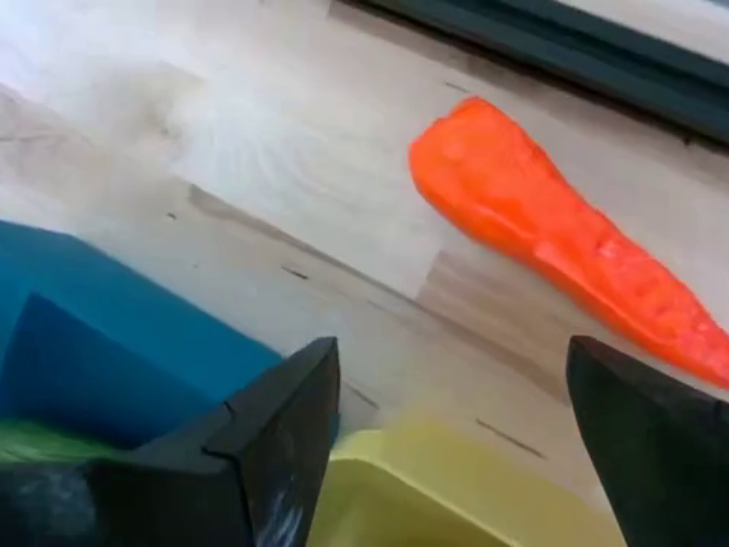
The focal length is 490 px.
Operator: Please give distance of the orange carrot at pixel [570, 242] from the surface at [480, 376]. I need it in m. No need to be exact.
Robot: Measured in 3D, the distance from the orange carrot at pixel [570, 242] to the surface at [480, 376] is 0.06 metres.
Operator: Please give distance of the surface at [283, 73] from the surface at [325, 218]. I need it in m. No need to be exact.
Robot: Measured in 3D, the distance from the surface at [283, 73] to the surface at [325, 218] is 0.06 metres.
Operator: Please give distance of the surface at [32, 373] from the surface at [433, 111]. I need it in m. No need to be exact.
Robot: Measured in 3D, the distance from the surface at [32, 373] to the surface at [433, 111] is 0.23 metres.
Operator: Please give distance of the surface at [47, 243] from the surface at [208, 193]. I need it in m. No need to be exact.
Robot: Measured in 3D, the distance from the surface at [47, 243] to the surface at [208, 193] is 0.07 metres.
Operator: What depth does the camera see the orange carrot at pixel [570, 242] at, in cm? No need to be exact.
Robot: The z-distance from the camera to the orange carrot at pixel [570, 242] is 15 centimetres.
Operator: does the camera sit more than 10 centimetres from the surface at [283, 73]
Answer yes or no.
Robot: Yes.
